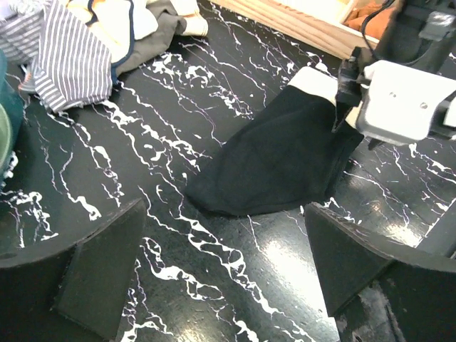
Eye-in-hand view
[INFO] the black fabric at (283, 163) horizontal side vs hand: right
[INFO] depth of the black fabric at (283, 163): 367 mm
